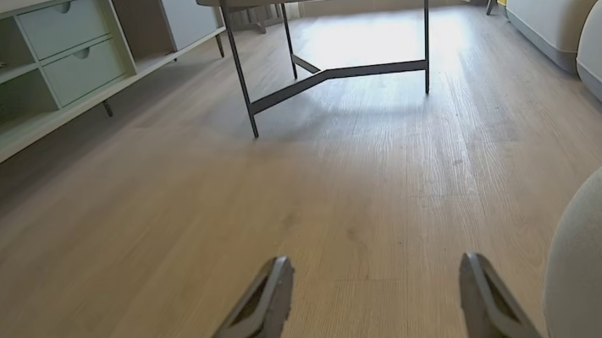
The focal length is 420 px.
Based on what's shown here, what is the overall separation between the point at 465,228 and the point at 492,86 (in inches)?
35.28

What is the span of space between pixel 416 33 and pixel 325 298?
205.7 cm

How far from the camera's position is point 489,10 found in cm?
269.8

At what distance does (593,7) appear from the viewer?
1225 millimetres

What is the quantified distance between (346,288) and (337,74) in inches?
40.84

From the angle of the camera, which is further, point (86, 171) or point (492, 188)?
point (86, 171)

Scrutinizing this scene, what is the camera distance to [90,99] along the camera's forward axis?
162.6 cm

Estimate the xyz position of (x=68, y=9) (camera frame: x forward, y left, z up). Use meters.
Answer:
(1.559, 0.765, 0.529)

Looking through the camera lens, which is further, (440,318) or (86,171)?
(86,171)

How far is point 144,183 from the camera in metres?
1.361

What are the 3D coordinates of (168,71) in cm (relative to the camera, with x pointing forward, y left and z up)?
(254.5, 72.4, 54.5)

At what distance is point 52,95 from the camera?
1.489m

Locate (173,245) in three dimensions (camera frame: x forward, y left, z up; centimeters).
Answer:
(103.9, 29.4, -18.3)

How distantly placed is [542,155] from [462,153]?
21.3cm

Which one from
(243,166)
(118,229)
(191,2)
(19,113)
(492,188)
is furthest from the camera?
(191,2)

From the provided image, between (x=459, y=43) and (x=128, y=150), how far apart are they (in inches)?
65.10

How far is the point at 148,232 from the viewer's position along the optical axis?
1.110 meters

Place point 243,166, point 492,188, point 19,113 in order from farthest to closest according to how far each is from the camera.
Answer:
1. point 19,113
2. point 243,166
3. point 492,188

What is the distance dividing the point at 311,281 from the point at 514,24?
202.2 cm

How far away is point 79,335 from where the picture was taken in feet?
2.754

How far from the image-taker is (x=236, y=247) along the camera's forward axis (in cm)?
97.9

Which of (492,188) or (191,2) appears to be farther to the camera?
(191,2)

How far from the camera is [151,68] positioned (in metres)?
1.942
